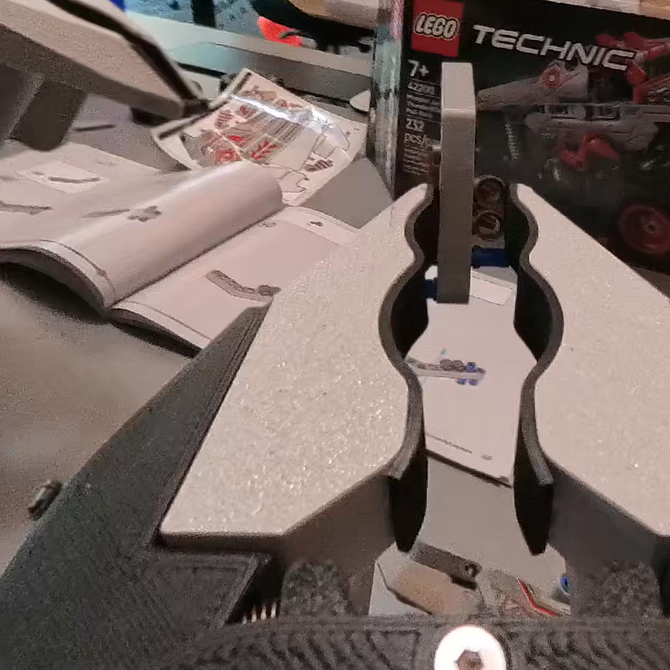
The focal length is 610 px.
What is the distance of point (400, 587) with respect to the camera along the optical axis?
16.6 centimetres

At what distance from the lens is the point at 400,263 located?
10.4 cm

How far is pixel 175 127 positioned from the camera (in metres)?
0.429

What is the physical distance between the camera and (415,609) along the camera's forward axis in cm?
18.5

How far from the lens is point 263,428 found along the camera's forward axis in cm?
8.1

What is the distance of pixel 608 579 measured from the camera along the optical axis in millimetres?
59

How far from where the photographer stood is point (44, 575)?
0.072 metres

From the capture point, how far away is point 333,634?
0.057 metres

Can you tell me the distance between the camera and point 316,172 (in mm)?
435
